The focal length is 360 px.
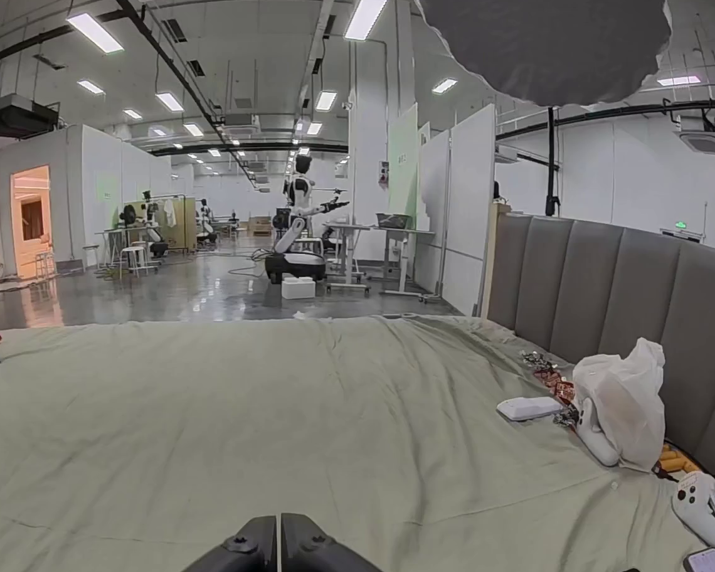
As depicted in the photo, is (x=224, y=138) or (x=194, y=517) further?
(x=224, y=138)

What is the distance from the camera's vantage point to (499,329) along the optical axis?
1001 millimetres

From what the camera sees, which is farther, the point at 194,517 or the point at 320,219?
the point at 320,219

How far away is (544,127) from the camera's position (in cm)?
690.8

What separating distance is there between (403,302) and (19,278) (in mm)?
6502

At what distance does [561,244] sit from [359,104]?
558.5 centimetres

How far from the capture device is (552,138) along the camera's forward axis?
4.337 ft

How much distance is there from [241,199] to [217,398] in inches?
264.44

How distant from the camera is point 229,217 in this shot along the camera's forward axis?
21.478ft

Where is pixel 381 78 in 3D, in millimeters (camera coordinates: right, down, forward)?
(543, -3539, 5561)

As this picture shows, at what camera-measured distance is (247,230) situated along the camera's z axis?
6620mm

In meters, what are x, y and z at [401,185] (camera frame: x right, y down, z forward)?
(0.523, -1.154, 4.036)

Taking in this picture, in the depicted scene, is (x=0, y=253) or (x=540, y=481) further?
(x=0, y=253)

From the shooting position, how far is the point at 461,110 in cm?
686.3

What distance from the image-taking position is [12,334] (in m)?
0.727

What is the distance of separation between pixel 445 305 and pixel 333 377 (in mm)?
2946

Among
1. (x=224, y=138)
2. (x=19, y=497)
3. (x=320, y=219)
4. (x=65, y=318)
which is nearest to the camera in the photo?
(x=19, y=497)

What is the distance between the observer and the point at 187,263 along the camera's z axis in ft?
17.716

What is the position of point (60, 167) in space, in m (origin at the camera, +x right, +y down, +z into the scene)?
(-5.226, -2.583, 4.880)

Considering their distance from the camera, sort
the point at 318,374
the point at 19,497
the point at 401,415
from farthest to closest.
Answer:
1. the point at 318,374
2. the point at 401,415
3. the point at 19,497

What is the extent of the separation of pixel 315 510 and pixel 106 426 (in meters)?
0.332

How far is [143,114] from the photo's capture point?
6.123m

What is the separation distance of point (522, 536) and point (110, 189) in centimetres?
777.4
